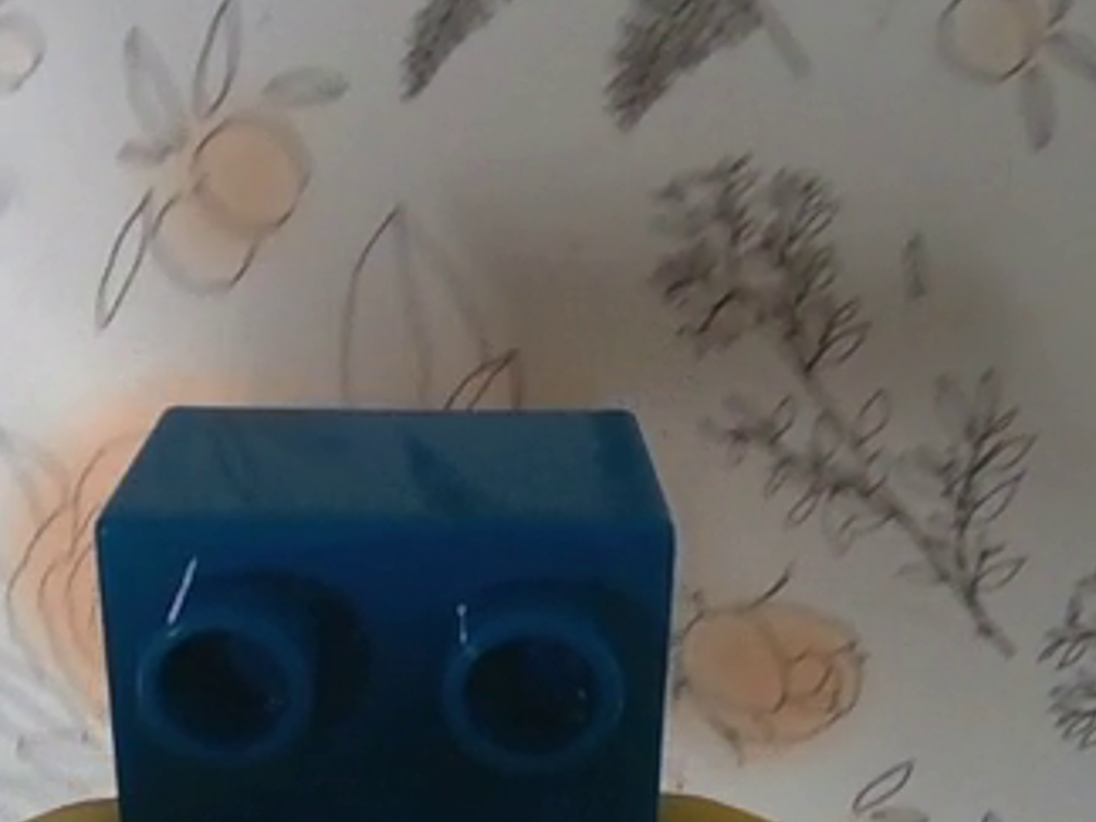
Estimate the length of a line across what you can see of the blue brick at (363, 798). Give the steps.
Real size ≈ 3.1 cm
Endpoints: (120, 798), (654, 798)
Size in the image = 654 - 120 = 534 px
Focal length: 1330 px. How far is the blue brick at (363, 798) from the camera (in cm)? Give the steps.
Distance from the camera = focal length × real size / size in the image = 1330 × 3.1 / 534 = 7.7 cm
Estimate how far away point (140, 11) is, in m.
0.119
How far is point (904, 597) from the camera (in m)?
0.132
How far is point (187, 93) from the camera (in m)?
0.121
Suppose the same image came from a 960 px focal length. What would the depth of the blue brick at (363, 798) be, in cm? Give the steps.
Distance from the camera = focal length × real size / size in the image = 960 × 3.1 / 534 = 5.6 cm
